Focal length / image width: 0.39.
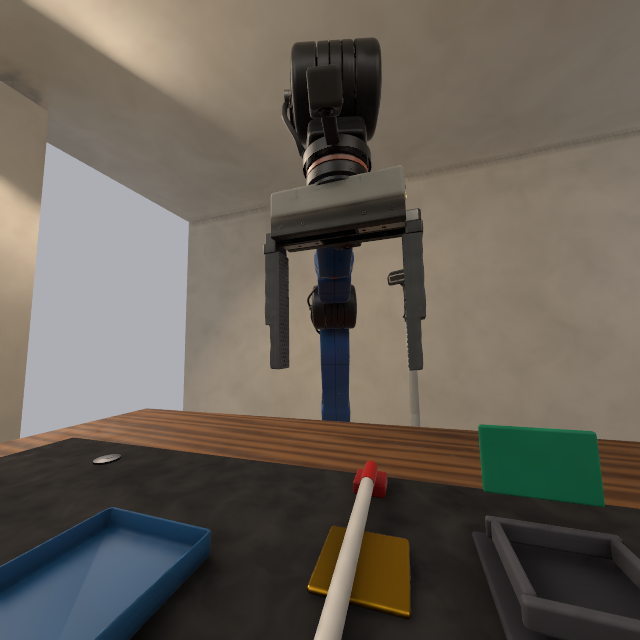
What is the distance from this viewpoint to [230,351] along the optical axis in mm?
2914

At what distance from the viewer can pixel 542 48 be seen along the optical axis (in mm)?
1420

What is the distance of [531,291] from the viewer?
2.102m

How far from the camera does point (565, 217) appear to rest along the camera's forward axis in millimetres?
2077

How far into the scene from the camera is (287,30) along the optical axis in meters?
1.317

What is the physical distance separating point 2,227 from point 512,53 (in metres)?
2.903

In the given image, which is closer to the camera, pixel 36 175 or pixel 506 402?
pixel 36 175

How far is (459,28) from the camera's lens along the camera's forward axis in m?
1.323

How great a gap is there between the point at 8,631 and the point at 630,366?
9.599ft

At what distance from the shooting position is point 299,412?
2.606 metres

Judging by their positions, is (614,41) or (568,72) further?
(568,72)

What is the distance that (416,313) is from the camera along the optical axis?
22.8cm

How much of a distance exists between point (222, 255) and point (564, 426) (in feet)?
11.299

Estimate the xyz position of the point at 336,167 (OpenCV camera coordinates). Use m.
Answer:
(0.015, -0.138, 0.243)

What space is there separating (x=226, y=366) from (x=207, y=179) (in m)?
1.843

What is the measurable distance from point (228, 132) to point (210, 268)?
59.73 inches

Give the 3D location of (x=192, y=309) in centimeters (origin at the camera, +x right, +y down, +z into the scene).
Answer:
(-148.1, -12.2, 312.8)

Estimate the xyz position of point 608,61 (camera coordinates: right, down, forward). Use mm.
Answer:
(1600, -1433, 1493)

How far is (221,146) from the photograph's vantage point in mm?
2061

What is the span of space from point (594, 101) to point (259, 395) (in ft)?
11.143

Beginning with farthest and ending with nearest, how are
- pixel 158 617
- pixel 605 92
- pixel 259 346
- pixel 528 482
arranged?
pixel 259 346 > pixel 605 92 > pixel 528 482 > pixel 158 617

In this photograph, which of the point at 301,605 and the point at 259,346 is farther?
the point at 259,346

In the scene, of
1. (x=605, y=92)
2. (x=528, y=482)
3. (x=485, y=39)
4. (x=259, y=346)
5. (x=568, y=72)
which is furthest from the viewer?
(x=259, y=346)
